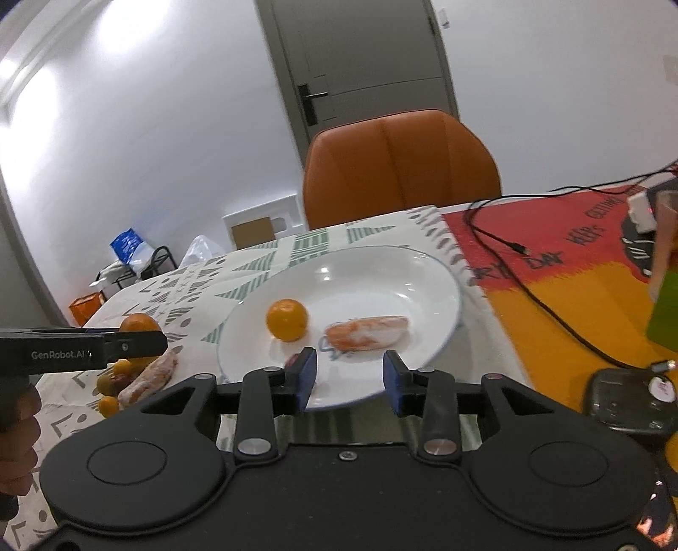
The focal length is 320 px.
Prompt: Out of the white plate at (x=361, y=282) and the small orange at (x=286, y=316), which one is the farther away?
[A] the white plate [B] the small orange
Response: A

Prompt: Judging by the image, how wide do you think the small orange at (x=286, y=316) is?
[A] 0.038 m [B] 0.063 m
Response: A

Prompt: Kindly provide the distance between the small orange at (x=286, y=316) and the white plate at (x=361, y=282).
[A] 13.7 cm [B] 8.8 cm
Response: B

